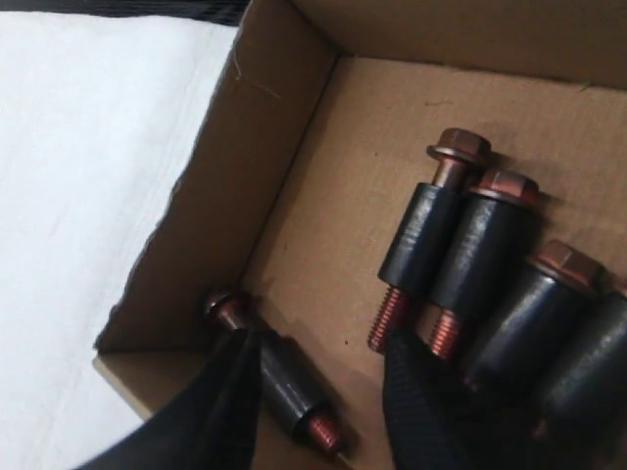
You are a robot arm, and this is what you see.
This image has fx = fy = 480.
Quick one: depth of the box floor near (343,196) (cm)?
approx. 18.4 cm

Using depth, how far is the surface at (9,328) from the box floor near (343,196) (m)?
approx. 0.239 m

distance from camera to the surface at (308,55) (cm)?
approx. 18.9 cm

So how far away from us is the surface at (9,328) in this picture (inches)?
approx. 11.6 in

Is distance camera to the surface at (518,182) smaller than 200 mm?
yes

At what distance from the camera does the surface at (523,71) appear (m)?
approx. 0.153 m

